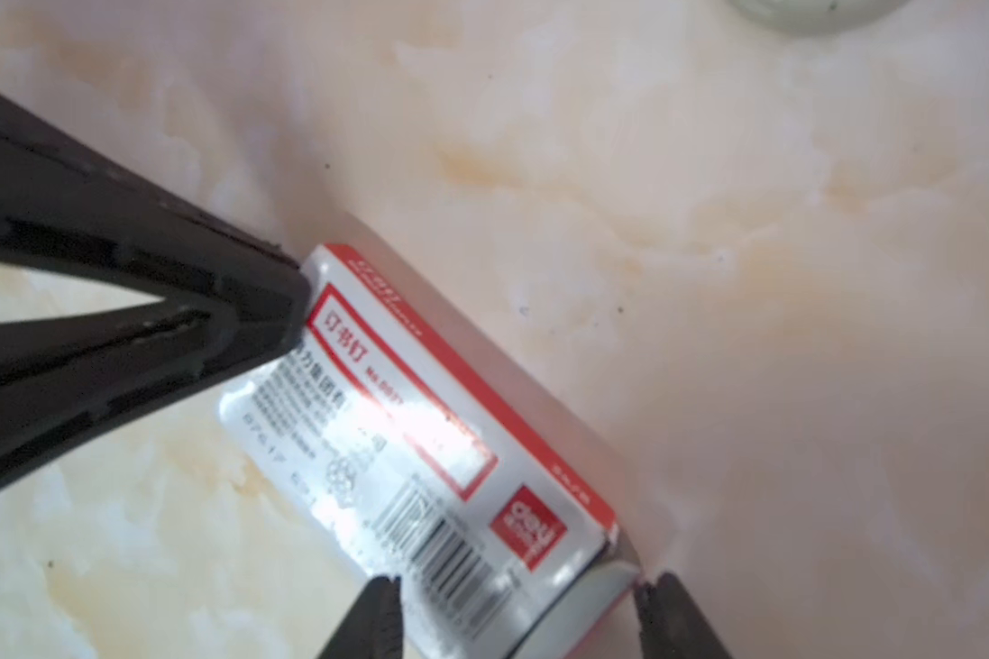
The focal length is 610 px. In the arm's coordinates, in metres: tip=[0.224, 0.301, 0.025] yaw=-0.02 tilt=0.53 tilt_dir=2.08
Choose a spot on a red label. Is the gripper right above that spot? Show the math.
Red label: pixel (526, 524)
Where the gripper would land: (522, 592)
Offset right in the picture ≈ 0.001 m
Offset up in the picture ≈ 0.010 m
Picture right, in the arm's axes = (cos(yaw), sin(yaw)) = (cos(-0.02), sin(-0.02)) = (1.000, -0.020)
Picture up, in the arm's axes = (-sin(yaw), cos(yaw)) = (0.020, 1.000)
Move = offset right × picture right + offset up × picture up = 0.001 × (1.000, -0.020) + 0.010 × (0.020, 1.000) = (0.001, 0.010) m
New position = tip + move = (0.224, 0.301) + (0.001, 0.010) = (0.225, 0.311) m
Distance to move = √(0.001² + 0.010²) = 0.010 m
Lined up (within 0.02 m)? 0.010 < 0.02, so yes
